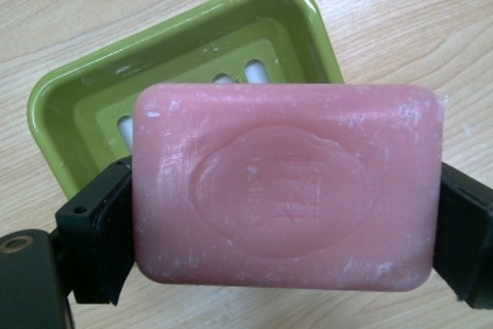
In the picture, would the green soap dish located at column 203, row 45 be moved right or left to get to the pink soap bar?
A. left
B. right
B
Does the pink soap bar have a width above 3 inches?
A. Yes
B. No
B
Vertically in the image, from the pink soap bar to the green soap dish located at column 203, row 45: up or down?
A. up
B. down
A
